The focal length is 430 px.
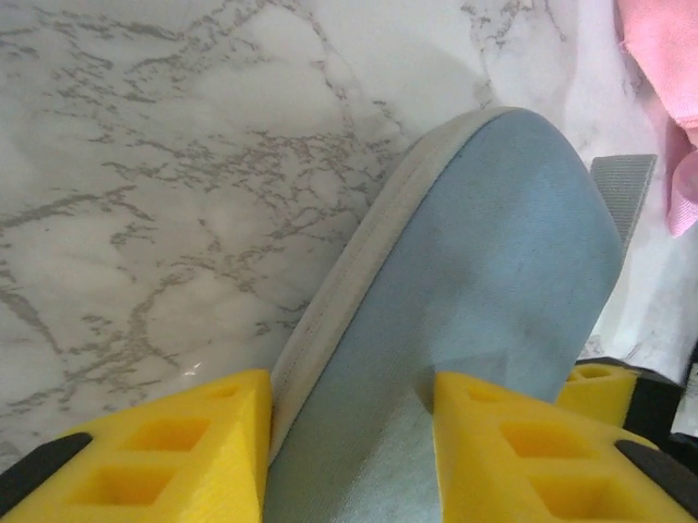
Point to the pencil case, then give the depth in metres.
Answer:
(480, 251), 0.096 metres

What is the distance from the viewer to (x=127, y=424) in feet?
0.221

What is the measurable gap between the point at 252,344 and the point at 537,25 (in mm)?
134

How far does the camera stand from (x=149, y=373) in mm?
95

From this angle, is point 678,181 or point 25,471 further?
point 678,181

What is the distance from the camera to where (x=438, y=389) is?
85 mm

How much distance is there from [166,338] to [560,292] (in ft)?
0.323

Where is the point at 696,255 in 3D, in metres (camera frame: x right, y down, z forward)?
(0.224, -0.003, 0.271)

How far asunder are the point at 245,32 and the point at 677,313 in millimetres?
315

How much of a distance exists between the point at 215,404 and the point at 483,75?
0.119 meters

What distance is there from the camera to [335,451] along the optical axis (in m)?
0.086

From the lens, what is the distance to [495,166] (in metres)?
0.095

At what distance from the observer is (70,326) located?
3.29 inches

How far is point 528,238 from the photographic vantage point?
0.102 metres

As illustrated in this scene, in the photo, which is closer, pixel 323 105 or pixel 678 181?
pixel 323 105

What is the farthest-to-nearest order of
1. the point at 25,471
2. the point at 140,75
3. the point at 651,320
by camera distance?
the point at 651,320 → the point at 140,75 → the point at 25,471

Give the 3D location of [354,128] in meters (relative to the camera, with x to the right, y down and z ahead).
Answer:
(0.002, -0.034, 0.109)

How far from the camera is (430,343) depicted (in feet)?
0.303
